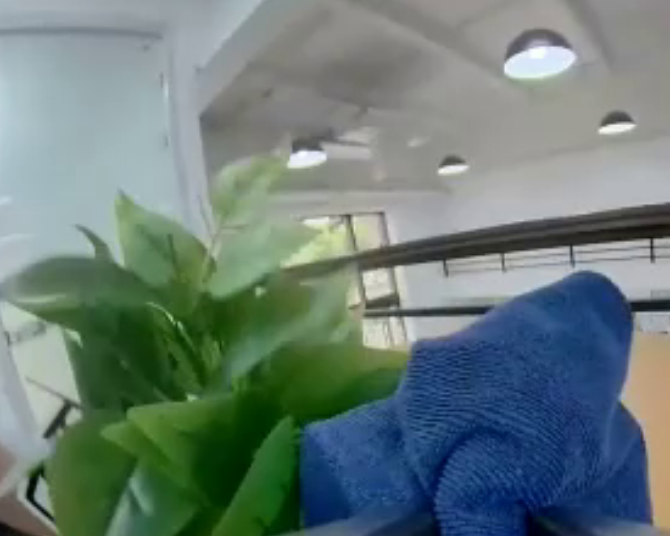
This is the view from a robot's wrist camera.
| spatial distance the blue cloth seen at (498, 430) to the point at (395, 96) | 593 centimeters |
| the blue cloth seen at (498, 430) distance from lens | 8 centimeters |
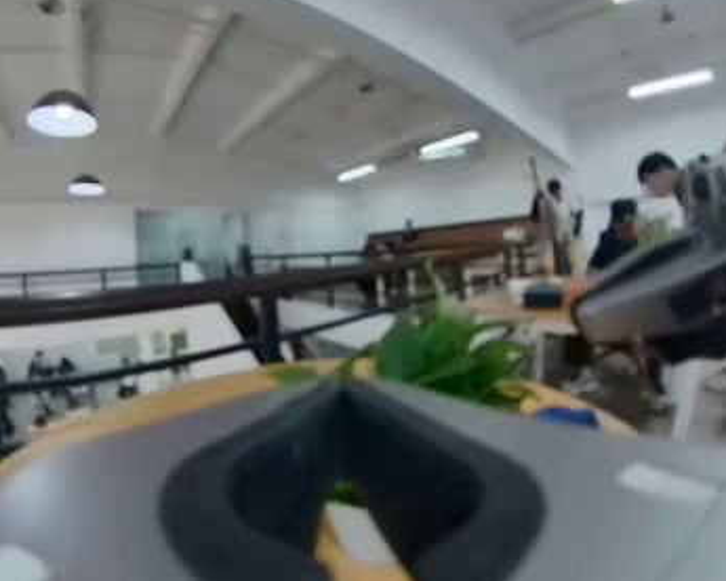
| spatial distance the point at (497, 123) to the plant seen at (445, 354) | 318 centimeters |
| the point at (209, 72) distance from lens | 338 centimeters |
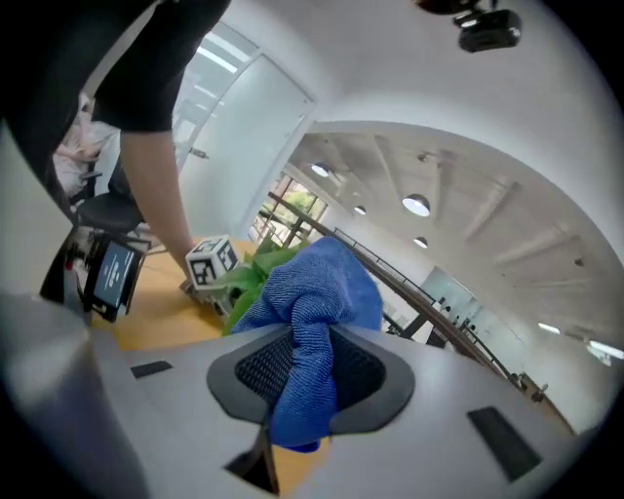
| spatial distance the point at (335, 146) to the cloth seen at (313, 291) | 536 centimeters |
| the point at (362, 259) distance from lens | 101 centimeters |
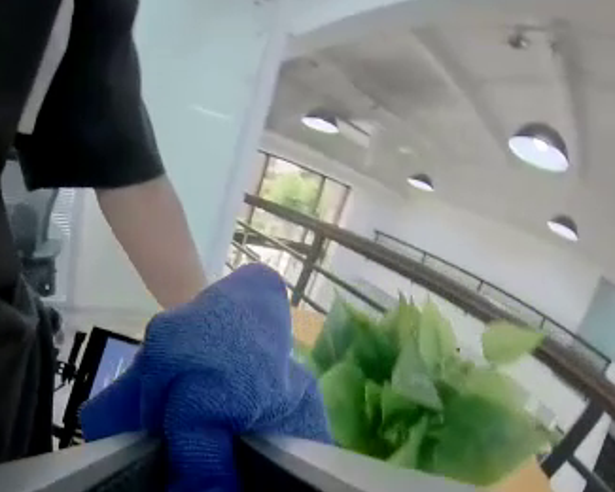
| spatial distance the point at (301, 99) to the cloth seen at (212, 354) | 550 centimeters |
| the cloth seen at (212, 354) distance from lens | 9 centimeters |
